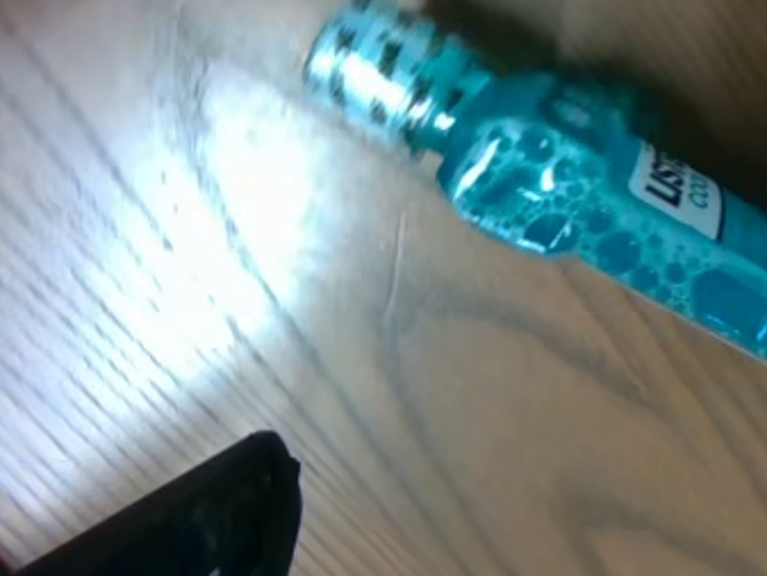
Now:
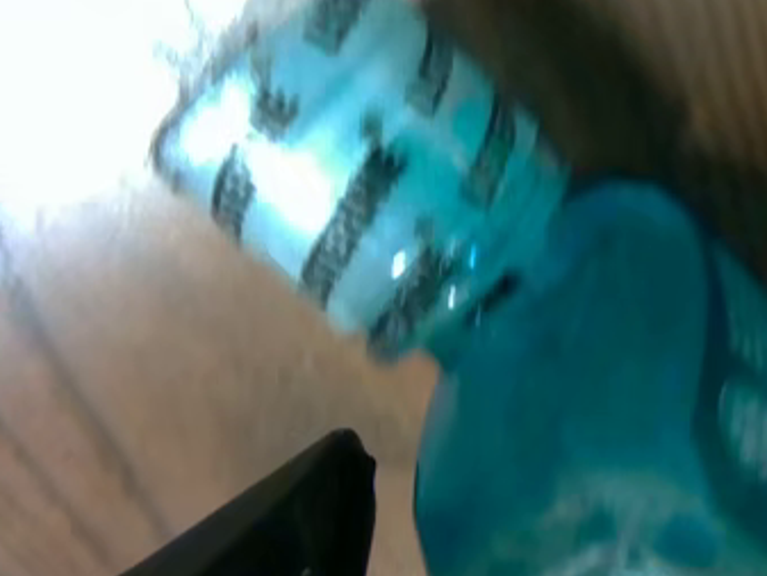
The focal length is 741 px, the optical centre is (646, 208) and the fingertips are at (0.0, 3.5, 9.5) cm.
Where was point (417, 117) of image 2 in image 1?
[399, 32]
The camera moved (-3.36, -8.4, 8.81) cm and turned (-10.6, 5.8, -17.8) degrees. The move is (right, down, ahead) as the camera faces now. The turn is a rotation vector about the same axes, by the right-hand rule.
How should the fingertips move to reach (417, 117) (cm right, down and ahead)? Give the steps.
Match in image 1: (399, 32)
Lens distortion: small
With the camera's turn undone = (399, 32) rotated by (10.6, -5.8, 17.8) degrees = (388, -219)
Parallax in y = -219 - 117 = -336 px
Pixels from centre = -219 - 208 = -427 px
Depth = (focal length * move down - pixels from centre * move ahead) / parallax = (741 * (-8.4) - (-427) * 8.81) / (-336) = (-6224.4 - (-3761.87)) / (-336) = -2462.53 / (-336) = 7.3 cm
Right of the camera = (x - centre x) * depth / focal length = (417 - 646) * 7.3 / 741 = -2.3 cm
Down from the camera = (y - centre y) * depth / focal length = (117 - 208) * 7.3 / 741 = -0.9 cm
Offset = (right, down, depth) - fingertips = (-2.3, -0.9, 7.3) - (0.0, 3.5, 9.5) = (-2.3, -4.4, -2.2) cm
Is that point where the fingertips would close? no
